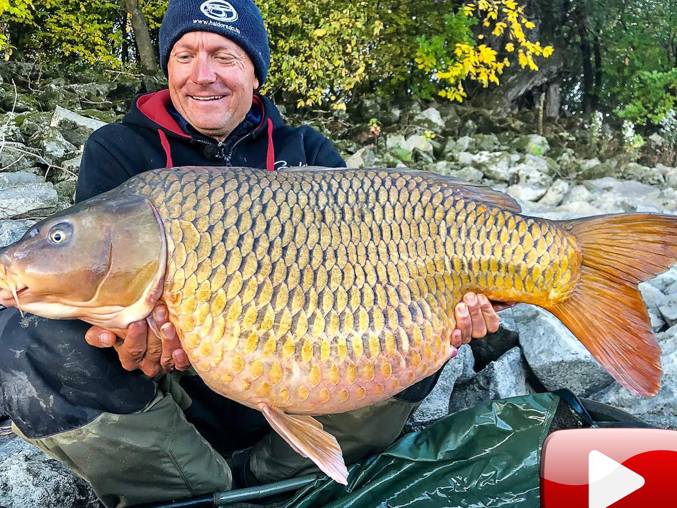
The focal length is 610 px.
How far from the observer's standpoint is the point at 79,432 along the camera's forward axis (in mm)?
1201

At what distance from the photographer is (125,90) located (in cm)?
635

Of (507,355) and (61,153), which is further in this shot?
(61,153)

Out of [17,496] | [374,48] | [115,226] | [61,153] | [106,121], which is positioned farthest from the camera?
[374,48]

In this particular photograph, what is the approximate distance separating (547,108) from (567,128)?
308 mm

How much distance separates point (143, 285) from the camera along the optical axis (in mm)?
1048

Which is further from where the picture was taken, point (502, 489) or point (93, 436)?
point (502, 489)

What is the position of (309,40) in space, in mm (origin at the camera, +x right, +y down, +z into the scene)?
(-245, -1817, 5183)

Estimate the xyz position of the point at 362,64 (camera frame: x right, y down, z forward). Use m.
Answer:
(0.21, -1.66, 5.34)

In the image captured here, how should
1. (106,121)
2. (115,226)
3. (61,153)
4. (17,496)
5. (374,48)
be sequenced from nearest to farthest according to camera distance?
(115,226) → (17,496) → (61,153) → (106,121) → (374,48)

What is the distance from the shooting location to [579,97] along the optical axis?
664cm

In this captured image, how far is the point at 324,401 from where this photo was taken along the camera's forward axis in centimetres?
111

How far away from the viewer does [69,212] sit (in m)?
1.07

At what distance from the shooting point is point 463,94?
6105 millimetres

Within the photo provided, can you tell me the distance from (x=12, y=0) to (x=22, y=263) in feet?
20.8

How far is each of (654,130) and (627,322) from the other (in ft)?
19.1

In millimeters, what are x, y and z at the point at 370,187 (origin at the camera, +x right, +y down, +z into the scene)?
(62, -128, 1179)

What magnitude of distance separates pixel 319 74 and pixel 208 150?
378 centimetres

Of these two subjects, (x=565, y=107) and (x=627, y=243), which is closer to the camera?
(x=627, y=243)

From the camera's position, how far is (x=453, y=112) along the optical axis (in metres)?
6.21

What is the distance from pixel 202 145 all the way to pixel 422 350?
2.78 feet

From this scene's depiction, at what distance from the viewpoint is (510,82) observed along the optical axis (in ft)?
20.9

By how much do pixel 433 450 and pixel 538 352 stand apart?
620 millimetres
